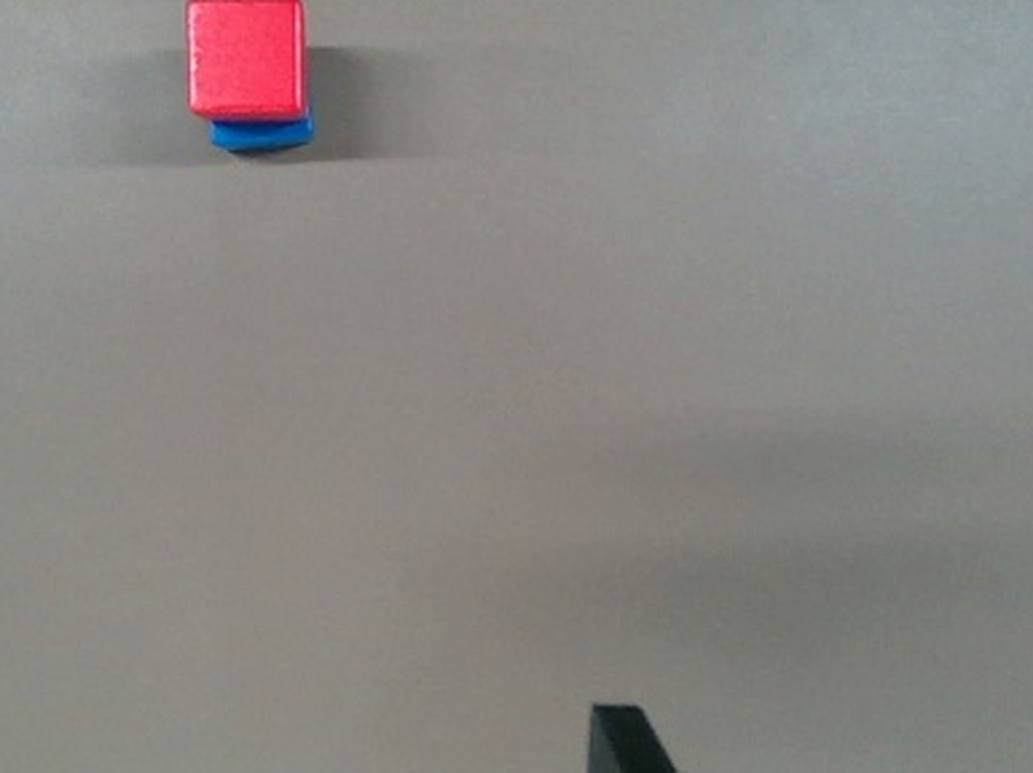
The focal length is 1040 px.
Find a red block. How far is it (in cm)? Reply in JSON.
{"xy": [245, 41], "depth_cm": 44.0}
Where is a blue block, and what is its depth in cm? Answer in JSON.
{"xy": [240, 135], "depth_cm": 50.3}
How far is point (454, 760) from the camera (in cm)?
60.0
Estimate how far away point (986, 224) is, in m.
0.56
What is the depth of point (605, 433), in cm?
57.3
